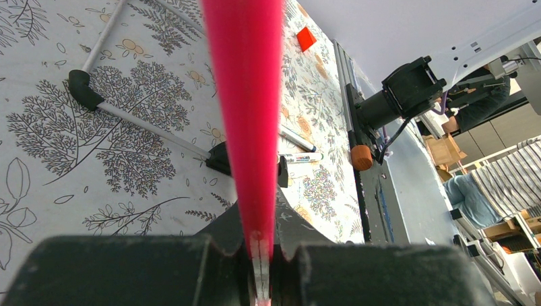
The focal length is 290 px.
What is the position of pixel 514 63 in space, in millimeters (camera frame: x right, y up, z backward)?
(795, 291, -946)

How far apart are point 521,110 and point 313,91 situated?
207.22 inches

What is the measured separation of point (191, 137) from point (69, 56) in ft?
0.306

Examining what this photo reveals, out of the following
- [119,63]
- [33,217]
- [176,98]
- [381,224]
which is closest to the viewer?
[33,217]

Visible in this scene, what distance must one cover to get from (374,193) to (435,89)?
7.96 inches

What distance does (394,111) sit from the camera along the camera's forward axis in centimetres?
52.8

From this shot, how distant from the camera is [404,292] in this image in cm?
3.0

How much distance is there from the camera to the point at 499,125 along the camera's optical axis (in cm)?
435.3

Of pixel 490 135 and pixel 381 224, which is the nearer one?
pixel 381 224

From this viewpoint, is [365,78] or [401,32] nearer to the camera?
[401,32]

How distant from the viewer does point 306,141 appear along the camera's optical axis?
13.75 inches

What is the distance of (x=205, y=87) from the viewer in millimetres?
268

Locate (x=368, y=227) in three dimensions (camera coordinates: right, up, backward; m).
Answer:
(0.128, -0.098, -0.381)

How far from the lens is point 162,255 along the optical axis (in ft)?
0.104

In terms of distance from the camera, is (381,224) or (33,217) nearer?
(33,217)

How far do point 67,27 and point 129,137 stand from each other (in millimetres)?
85

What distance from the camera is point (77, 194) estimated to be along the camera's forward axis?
14.5cm

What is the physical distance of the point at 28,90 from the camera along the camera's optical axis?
0.151 metres

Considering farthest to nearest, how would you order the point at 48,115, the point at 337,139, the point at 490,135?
the point at 490,135 → the point at 337,139 → the point at 48,115

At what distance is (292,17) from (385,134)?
324 millimetres

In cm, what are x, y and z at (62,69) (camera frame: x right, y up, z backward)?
(-12.6, 5.0, -17.1)

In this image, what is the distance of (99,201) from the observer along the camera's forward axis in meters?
0.152

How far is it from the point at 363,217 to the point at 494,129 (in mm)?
5170
